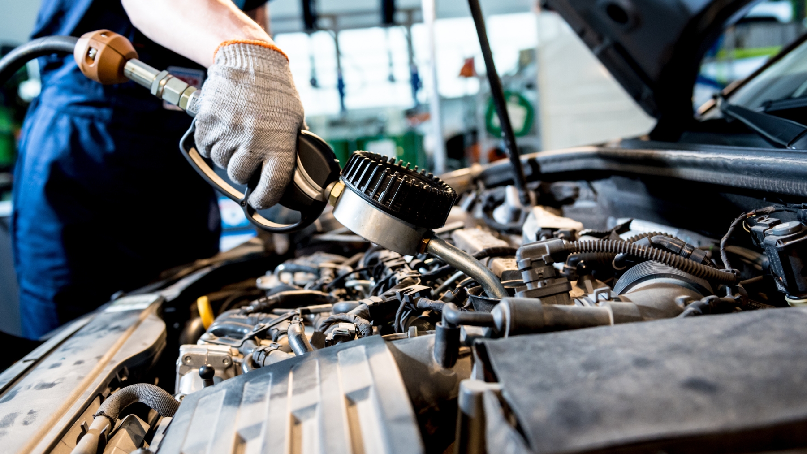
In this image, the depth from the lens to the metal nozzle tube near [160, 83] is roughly 20.2 inches.
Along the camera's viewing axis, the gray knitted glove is 19.0 inches out.
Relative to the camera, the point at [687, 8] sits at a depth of 29.2 inches.
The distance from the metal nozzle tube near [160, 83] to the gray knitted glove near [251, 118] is 3.7 inches.
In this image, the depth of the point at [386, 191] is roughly 17.4 inches.
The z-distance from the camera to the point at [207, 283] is 27.9 inches.
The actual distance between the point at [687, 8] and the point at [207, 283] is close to 25.5 inches.
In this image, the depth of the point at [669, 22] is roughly 30.2 inches.
